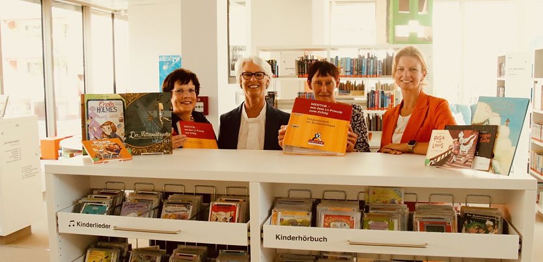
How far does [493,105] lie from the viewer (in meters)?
1.63

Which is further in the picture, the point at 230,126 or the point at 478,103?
the point at 230,126

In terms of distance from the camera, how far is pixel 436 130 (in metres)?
1.73

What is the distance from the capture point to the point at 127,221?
1769 millimetres

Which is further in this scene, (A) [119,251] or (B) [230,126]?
(B) [230,126]

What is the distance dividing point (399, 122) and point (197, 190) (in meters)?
1.35

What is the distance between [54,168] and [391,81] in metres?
6.35

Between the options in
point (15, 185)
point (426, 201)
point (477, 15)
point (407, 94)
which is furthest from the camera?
point (477, 15)

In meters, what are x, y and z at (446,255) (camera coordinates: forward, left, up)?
(1.55, -0.56, -0.40)

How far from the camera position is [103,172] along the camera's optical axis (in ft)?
5.89

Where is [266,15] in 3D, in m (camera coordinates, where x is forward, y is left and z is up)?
(10.38, 0.11, 2.48)

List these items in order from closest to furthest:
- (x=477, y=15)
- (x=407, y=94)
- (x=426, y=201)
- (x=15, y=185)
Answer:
1. (x=426, y=201)
2. (x=407, y=94)
3. (x=15, y=185)
4. (x=477, y=15)

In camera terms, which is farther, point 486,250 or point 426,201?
point 426,201

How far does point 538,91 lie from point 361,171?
542 cm

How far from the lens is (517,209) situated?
1589 millimetres

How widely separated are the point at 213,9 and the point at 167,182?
11.8ft

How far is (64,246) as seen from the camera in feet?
6.23

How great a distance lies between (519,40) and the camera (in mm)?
10648

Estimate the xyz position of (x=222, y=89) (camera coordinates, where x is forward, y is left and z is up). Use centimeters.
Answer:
(558, 56, 48)

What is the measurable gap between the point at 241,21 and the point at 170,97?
15.1 feet

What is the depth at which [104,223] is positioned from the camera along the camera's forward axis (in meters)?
1.80

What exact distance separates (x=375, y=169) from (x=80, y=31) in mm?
9299

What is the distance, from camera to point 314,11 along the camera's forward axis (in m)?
10.1
